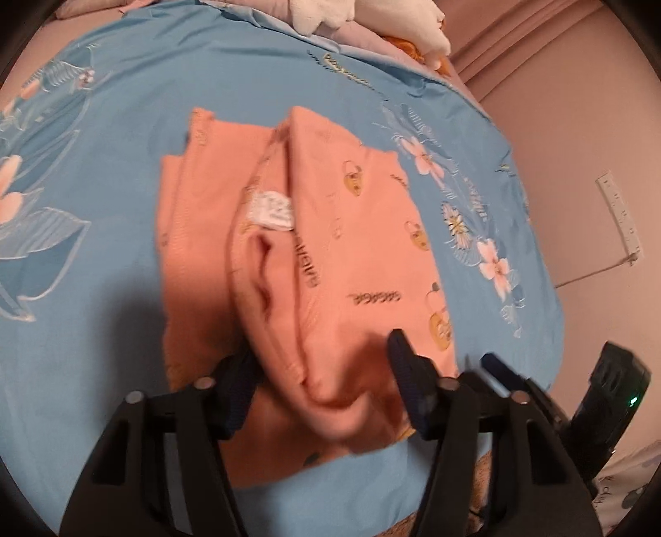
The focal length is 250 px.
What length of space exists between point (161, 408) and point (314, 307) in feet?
0.255

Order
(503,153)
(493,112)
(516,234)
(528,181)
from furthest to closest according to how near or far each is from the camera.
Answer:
(493,112) > (528,181) > (503,153) > (516,234)

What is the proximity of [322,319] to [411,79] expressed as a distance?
60.0cm

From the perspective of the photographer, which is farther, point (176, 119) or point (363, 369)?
point (176, 119)

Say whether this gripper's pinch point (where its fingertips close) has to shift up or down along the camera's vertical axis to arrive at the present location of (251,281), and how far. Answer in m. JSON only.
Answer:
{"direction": "up", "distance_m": 0.030}

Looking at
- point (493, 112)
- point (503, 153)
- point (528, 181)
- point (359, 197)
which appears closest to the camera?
point (359, 197)

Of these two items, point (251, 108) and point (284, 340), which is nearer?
point (284, 340)

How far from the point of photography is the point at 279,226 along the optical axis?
12.1cm

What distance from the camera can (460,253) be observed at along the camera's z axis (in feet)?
0.950

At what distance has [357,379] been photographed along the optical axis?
0.371 ft

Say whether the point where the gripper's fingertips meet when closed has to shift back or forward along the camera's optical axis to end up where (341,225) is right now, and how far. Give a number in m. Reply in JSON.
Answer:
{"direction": "forward", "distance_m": 0.020}

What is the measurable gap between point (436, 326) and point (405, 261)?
1.98 inches

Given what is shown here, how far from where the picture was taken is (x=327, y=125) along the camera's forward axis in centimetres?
16.4

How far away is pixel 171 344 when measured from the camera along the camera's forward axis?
0.095 m

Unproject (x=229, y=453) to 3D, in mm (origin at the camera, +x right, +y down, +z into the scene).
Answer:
(-46, 82, 84)

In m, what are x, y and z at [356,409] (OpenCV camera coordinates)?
(0.011, 0.060, 0.097)

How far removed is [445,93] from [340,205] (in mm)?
590

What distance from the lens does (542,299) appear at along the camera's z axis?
454mm

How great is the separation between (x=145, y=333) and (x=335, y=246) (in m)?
0.114

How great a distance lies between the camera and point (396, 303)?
149 mm

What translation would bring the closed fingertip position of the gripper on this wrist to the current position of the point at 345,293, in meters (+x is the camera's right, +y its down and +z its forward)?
(0.007, -0.023, 0.001)

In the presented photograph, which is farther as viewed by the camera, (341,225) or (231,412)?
(341,225)

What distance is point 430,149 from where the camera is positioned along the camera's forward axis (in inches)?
14.81

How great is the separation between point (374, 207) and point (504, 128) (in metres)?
1.583

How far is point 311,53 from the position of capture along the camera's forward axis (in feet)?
0.958

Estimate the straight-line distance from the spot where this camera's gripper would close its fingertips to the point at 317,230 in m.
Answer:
0.056

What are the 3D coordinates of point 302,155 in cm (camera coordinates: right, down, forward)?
(-1.7, -6.6, 13.4)
